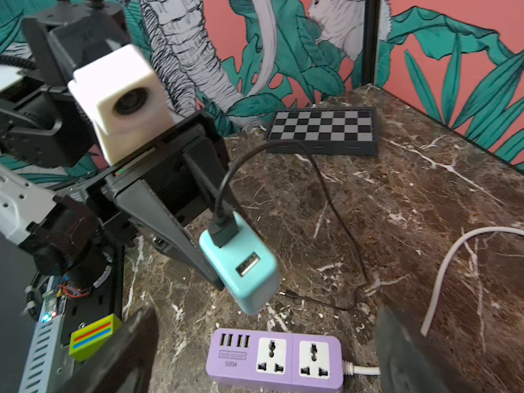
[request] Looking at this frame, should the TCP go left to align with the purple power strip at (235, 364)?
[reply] yes
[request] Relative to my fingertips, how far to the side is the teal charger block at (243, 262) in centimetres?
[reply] left: 1.0 cm
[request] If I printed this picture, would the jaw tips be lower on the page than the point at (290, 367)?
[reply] no
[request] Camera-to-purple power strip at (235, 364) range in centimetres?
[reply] roughly 32.8 cm
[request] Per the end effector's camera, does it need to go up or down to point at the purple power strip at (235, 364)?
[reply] down
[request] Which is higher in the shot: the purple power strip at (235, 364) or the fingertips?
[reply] the fingertips
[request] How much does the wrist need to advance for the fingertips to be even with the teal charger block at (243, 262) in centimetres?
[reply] roughly 3.1 cm
